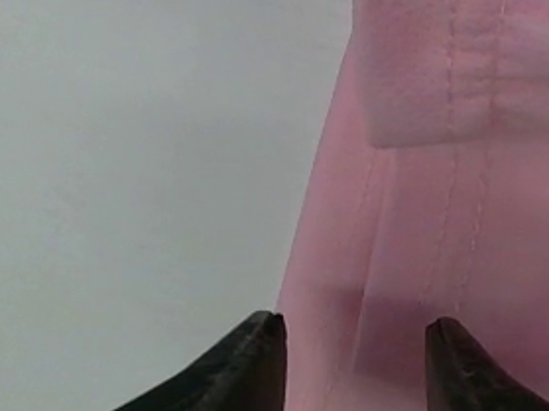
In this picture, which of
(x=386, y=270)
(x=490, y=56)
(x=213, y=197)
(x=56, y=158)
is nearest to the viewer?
(x=490, y=56)

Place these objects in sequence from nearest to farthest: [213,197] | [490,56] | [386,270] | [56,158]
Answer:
[490,56]
[386,270]
[213,197]
[56,158]

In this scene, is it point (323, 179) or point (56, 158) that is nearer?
point (323, 179)

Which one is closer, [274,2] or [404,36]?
[404,36]

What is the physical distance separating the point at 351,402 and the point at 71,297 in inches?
3.10

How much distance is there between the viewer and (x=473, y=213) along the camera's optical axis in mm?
140

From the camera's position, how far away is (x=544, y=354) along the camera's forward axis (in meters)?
0.14

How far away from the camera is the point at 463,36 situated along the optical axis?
107 millimetres

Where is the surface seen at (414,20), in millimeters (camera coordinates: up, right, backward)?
(26, 20, -109)

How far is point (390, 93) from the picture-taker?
4.47 inches

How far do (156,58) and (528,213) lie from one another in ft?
0.29

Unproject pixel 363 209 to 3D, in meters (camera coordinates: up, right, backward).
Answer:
(-0.001, 0.018, -0.157)

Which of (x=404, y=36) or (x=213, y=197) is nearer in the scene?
(x=404, y=36)

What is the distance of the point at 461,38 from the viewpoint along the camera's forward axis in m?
0.11

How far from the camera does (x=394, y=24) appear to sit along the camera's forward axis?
0.361 feet

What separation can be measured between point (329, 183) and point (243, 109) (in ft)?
0.08

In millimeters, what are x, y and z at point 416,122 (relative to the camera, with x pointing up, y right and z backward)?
(12, 21, -115)

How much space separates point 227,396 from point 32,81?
119 millimetres

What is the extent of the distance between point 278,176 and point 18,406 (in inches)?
4.21

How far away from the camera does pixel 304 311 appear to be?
167mm

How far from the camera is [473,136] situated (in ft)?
0.38

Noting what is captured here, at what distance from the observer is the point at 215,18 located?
0.17 m

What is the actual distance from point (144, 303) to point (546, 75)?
4.63 inches
